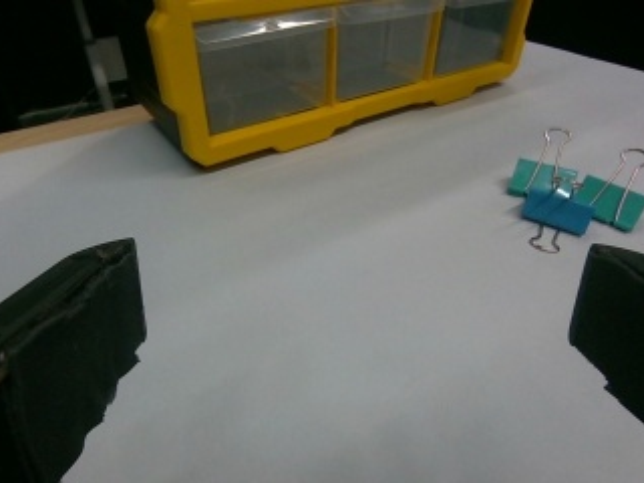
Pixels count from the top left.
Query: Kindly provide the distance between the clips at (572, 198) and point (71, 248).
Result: 33.1 cm.
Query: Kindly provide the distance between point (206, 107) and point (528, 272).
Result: 24.8 cm.
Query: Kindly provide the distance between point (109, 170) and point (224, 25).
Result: 14.5 cm.
